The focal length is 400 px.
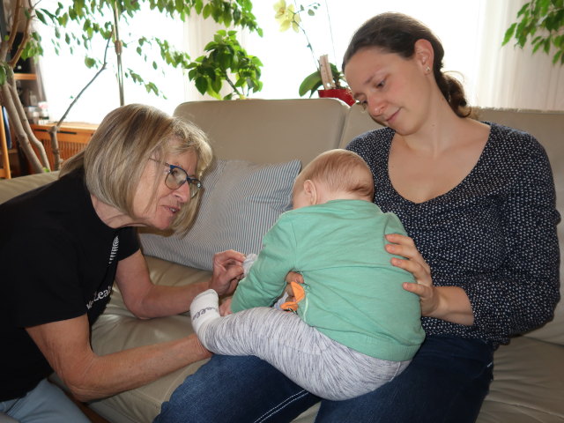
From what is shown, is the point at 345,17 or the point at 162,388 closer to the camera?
the point at 162,388

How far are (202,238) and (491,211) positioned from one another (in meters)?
1.04

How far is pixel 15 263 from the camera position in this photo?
2.91ft

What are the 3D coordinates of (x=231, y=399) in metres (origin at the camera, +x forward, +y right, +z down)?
(0.90, -0.11, 0.42)

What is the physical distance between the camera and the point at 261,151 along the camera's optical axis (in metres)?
1.77

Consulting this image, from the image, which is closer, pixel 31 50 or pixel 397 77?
pixel 397 77

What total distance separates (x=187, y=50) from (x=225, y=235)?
2.61m

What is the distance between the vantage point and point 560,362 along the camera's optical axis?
1133mm

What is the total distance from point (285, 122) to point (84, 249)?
1.02 meters

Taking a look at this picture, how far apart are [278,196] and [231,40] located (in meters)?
1.25

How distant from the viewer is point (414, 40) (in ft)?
3.73

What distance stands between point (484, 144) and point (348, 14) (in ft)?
6.72

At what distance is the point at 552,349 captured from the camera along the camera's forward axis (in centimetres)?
120

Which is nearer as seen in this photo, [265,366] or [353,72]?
[265,366]

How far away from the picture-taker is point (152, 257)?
1.81 m

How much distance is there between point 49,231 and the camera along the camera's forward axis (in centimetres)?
93

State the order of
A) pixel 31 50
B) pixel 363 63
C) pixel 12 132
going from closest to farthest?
pixel 363 63 < pixel 31 50 < pixel 12 132

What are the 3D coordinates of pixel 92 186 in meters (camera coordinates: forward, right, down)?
(1.00, -0.47, -0.06)

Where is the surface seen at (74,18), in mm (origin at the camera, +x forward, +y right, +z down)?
(2311, -1191, -1110)

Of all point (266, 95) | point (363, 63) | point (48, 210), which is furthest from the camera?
point (266, 95)

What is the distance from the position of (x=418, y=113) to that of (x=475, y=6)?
68.4 inches

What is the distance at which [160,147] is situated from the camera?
1003 mm

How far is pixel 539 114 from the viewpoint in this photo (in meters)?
1.29
